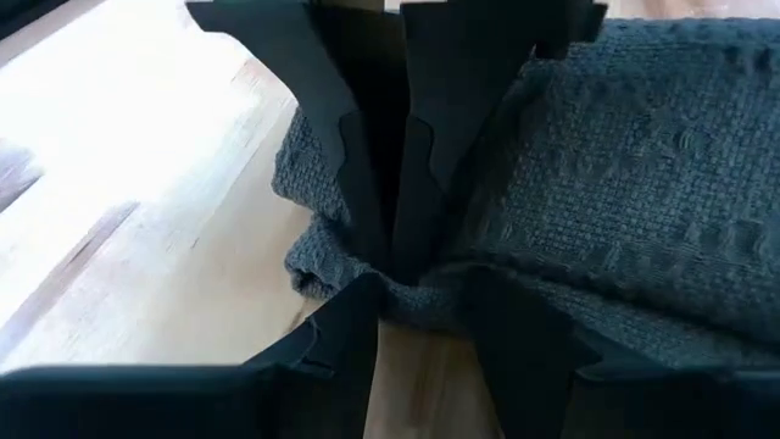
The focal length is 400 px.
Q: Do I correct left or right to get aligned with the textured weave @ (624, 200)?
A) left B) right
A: B) right
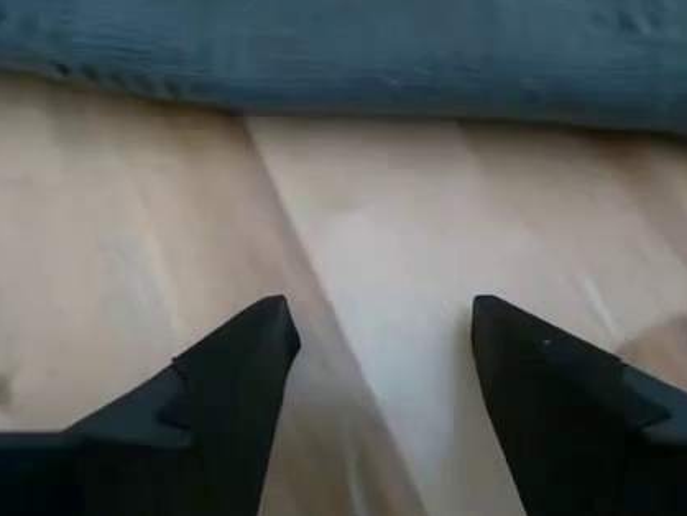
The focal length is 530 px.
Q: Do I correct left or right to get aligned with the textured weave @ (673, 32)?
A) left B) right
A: B) right
